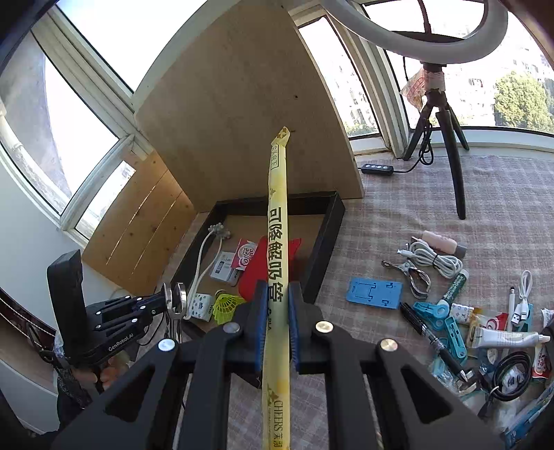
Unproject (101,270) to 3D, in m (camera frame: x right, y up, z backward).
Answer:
(-0.548, -0.125, -0.488)

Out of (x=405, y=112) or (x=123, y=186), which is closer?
(x=405, y=112)

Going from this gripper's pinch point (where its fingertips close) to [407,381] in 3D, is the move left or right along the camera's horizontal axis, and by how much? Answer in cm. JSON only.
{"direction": "right", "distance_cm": 4.5}

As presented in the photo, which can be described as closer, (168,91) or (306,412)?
(306,412)

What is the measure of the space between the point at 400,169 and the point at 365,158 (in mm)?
91

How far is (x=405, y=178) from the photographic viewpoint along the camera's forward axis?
0.338 metres

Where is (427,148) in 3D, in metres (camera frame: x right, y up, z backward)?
(0.265, 0.146, -0.289)

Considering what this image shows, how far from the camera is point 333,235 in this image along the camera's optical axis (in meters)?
0.340

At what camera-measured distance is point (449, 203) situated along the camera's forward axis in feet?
0.853

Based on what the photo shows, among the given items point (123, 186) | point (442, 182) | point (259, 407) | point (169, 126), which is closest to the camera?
point (259, 407)

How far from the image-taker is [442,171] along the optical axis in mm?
296

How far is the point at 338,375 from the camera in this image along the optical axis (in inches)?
2.10

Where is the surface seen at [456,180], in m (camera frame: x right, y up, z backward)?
(0.258, 0.072, -0.221)

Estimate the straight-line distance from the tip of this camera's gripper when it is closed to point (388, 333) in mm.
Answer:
191

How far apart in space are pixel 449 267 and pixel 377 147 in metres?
0.301

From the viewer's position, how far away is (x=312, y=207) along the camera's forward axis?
397 millimetres

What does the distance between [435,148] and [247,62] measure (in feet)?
1.297

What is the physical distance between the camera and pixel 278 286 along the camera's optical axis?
11.8 centimetres

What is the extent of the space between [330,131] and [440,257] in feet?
0.816

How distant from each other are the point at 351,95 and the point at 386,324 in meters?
0.421

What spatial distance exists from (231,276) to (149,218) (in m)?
0.413

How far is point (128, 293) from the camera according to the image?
1.767 ft

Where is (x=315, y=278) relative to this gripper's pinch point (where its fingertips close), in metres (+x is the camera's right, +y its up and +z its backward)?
(0.055, -0.032, -0.173)

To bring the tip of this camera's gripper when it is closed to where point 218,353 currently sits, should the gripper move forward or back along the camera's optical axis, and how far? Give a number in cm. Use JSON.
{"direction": "back", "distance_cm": 6.5}

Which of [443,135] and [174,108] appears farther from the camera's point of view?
[174,108]

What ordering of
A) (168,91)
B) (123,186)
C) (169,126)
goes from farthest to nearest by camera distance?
(123,186) > (169,126) > (168,91)

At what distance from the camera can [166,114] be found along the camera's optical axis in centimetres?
43.6
